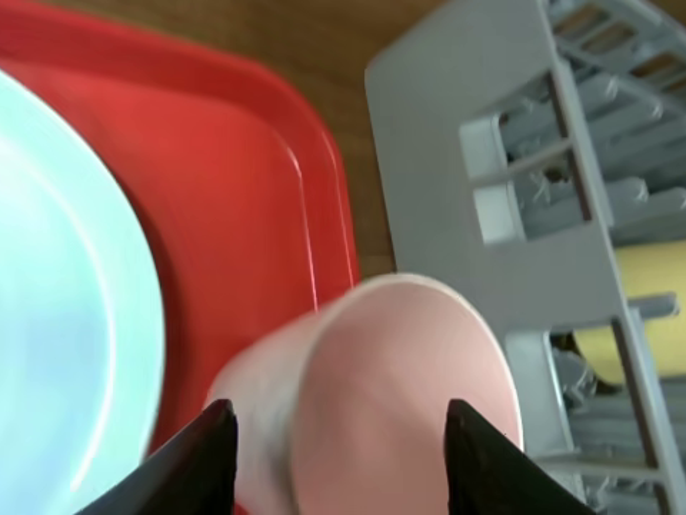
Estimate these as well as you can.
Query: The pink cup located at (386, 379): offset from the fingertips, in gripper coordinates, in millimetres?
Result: 14 mm to the right / 26 mm down / 43 mm forward.
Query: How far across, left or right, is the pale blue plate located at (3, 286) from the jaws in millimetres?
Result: 102 mm to the left.
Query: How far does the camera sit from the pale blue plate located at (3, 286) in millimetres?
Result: 137 mm.
